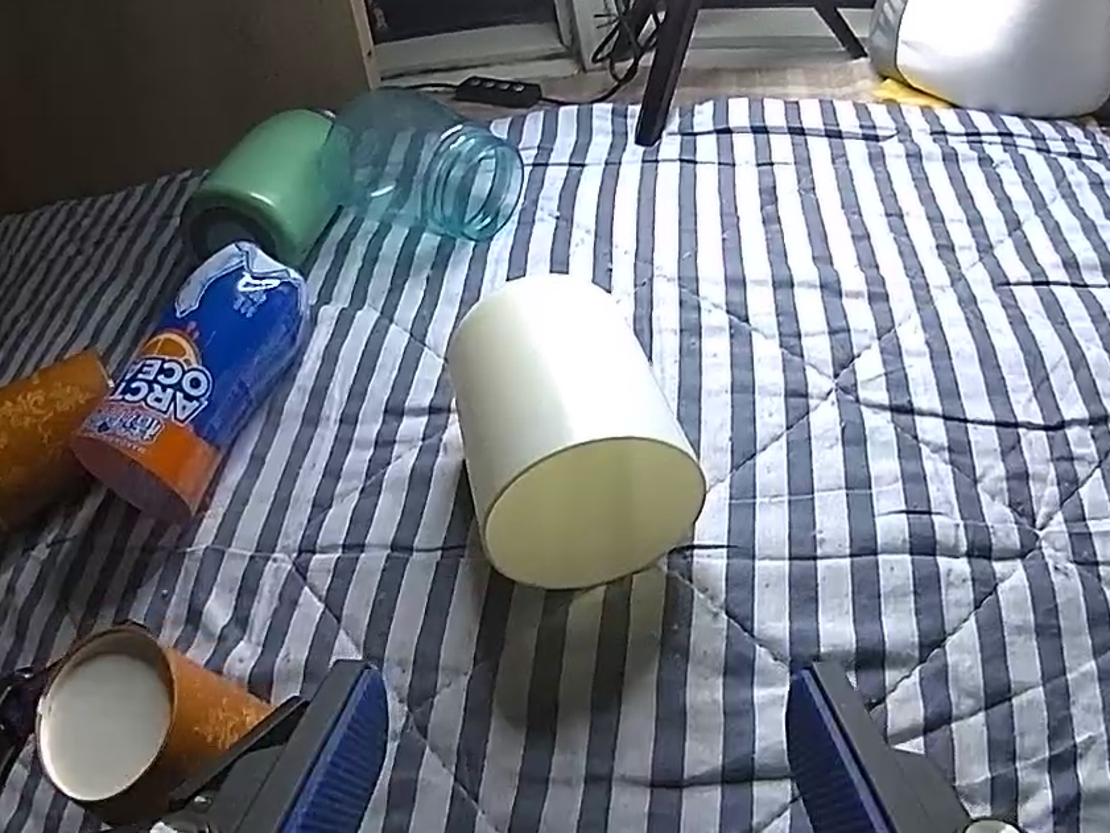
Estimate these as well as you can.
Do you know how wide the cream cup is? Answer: Best guess: 0.072 m.
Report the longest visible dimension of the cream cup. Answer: I make the cream cup about 0.119 m.
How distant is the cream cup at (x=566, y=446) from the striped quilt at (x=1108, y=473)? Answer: It comes to 0.224 m.
